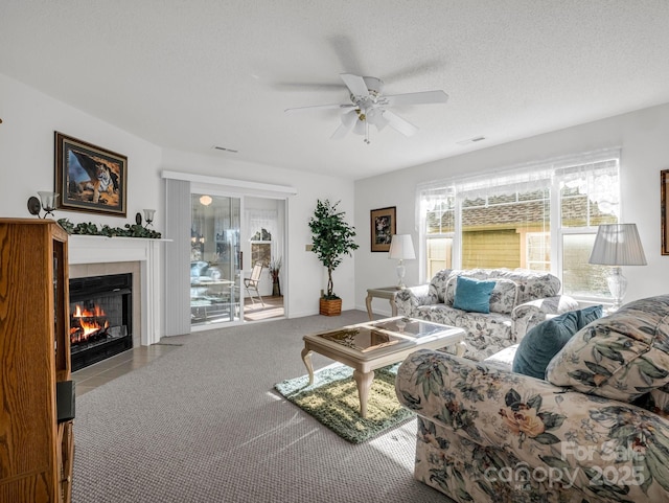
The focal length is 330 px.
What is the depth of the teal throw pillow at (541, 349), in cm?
145.0
